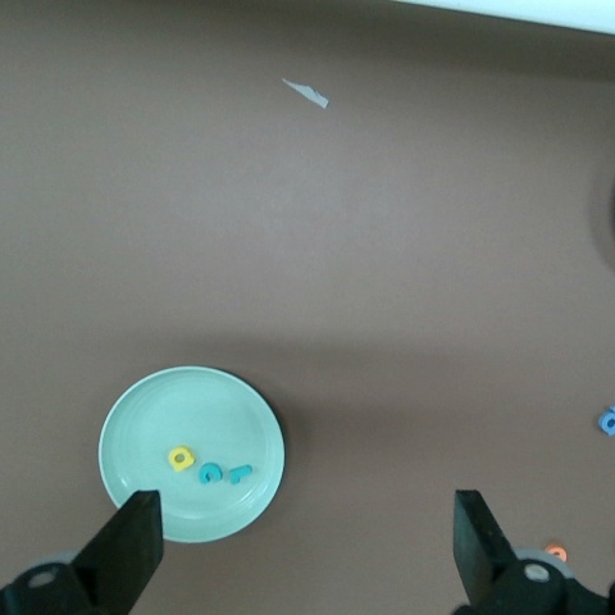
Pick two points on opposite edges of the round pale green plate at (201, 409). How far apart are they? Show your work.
Real size ≈ 19.7 cm
Edge pixels: (118, 401), (269, 503)
Apparent size = √((269 - 118)² + (503 - 401)²) = 182 px
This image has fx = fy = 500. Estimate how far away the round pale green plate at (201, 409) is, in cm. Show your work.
Distance from the camera = focal length × real size / apparent size = 500 × 19.7 / 182 = 54.1 cm
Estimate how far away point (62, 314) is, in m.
0.539
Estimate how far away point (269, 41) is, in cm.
52.2
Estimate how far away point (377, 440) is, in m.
0.573
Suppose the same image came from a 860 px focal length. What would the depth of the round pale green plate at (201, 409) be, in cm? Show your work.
Distance from the camera = focal length × real size / apparent size = 860 × 19.7 / 182 = 93.1 cm
